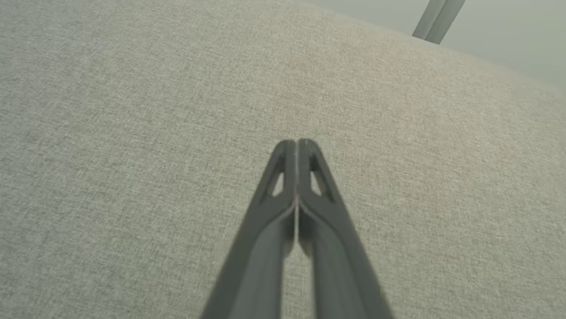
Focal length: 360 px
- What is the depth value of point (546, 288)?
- 7.8 inches
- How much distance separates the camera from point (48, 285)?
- 5.6 inches
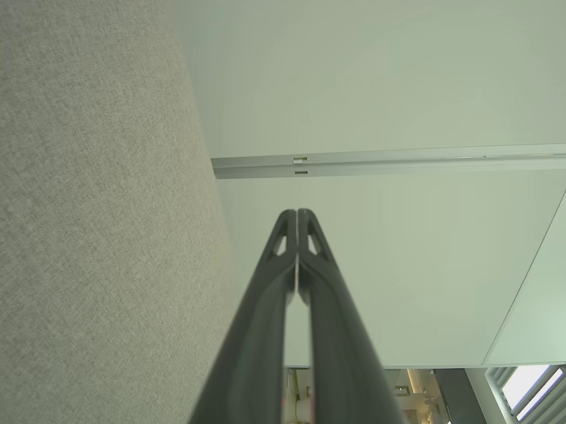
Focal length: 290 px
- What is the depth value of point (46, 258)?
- 5.8 inches
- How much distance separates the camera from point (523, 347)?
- 40.4 inches
